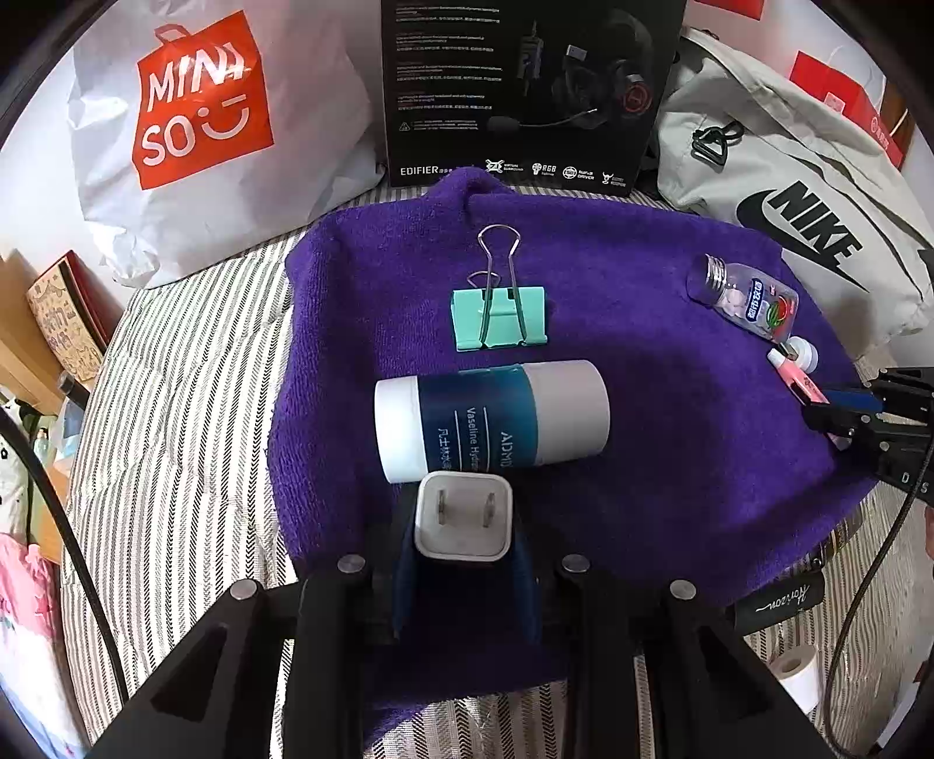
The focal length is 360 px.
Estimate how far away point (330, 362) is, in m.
0.12
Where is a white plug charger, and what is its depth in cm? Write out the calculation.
Pixel: (463, 516)
Opposite edges: (416, 514), (512, 520)
Size in pixels = sqrt((512 - 416)**2 + (520 - 514)**2) = 96 px
True size ~ 2.7 cm
Distance = focal length * true size / size in pixels = 360 * 2.7 / 96 = 10.1 cm
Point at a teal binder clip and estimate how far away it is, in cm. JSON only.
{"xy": [499, 318], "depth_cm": 15.2}
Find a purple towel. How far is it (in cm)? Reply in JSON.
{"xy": [671, 456], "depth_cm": 13.6}
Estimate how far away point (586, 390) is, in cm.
11.0
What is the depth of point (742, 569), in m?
0.11
